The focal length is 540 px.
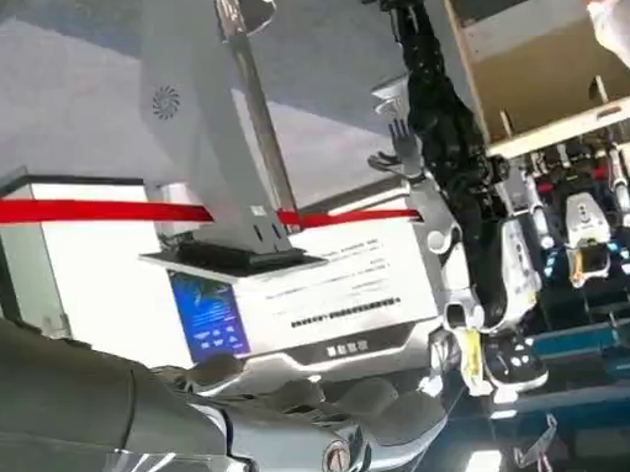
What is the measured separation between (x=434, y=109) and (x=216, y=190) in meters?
1.08

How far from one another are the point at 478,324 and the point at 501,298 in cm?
15.2

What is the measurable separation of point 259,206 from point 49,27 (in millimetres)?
1163

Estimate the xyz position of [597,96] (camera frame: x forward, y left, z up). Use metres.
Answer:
(2.460, -1.279, 0.631)

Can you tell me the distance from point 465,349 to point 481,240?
424 millimetres

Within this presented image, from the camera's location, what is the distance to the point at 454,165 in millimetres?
2072

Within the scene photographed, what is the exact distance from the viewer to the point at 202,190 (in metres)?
1.46

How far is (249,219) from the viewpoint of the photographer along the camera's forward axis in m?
1.44

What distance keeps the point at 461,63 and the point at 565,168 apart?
227.0cm

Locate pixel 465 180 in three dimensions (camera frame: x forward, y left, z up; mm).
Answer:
(2074, -576, 212)

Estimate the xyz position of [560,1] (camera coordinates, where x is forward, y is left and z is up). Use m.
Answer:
(2.626, -1.181, 1.130)

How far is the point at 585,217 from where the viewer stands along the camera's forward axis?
4254 millimetres

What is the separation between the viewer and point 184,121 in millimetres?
1476

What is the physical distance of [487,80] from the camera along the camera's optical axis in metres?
2.71

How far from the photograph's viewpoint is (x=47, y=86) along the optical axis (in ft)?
7.76

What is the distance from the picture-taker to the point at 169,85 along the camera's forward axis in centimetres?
148.9

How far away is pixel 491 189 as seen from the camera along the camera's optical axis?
218.2 cm
